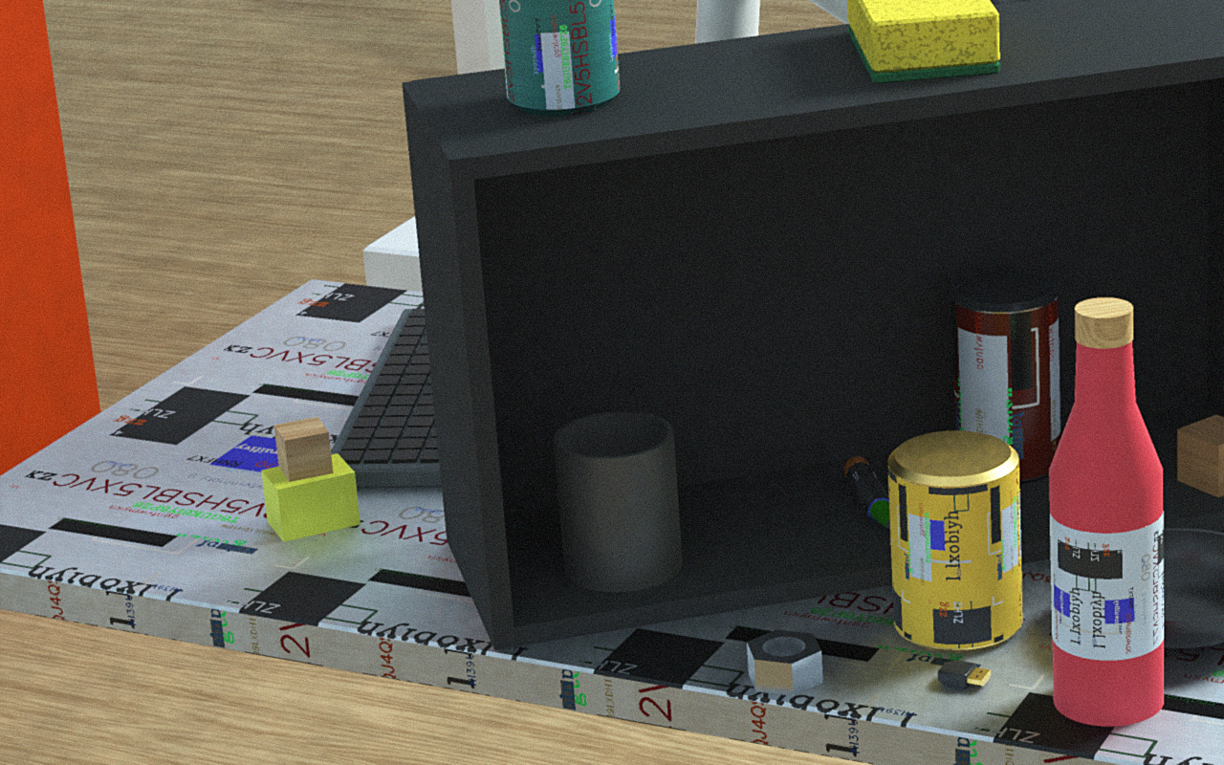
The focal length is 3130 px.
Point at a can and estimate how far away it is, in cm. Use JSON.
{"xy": [1009, 364], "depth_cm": 193.3}
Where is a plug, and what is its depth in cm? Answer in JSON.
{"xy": [962, 674], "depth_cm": 174.4}
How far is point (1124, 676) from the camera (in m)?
1.685
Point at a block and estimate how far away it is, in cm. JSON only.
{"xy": [311, 501], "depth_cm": 199.4}
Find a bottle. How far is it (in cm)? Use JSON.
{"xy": [1106, 535], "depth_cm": 165.4}
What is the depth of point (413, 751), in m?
3.017
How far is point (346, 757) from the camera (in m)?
3.013
